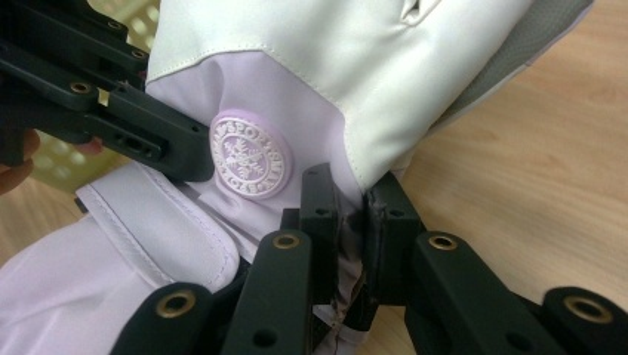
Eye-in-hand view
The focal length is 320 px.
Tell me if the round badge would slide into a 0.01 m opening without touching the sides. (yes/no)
No.
